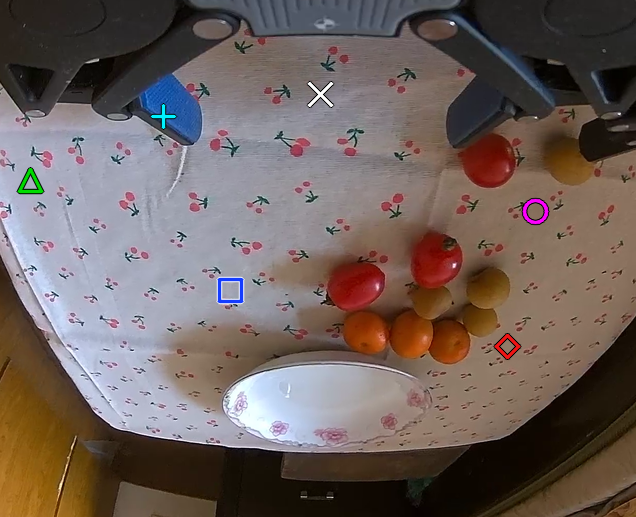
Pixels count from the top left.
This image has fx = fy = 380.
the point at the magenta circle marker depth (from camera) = 21.3 centimeters
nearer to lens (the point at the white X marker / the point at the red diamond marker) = The point at the white X marker
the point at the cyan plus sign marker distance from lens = 10.1 centimeters
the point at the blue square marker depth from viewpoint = 26.1 centimeters
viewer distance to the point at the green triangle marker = 19.5 centimeters
